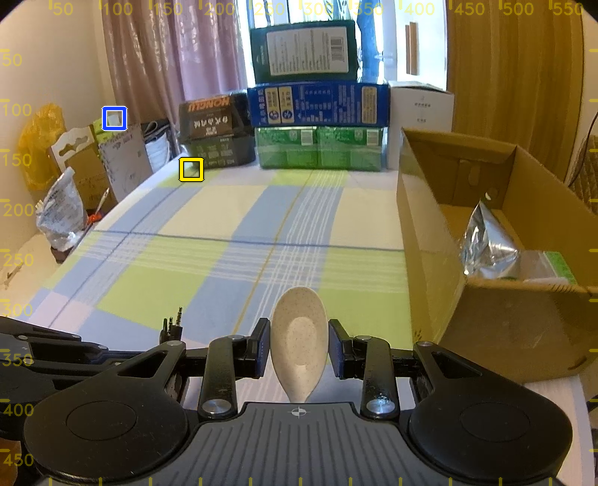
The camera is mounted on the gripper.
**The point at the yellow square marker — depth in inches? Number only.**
25.3

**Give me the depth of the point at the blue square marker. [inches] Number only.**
43.6

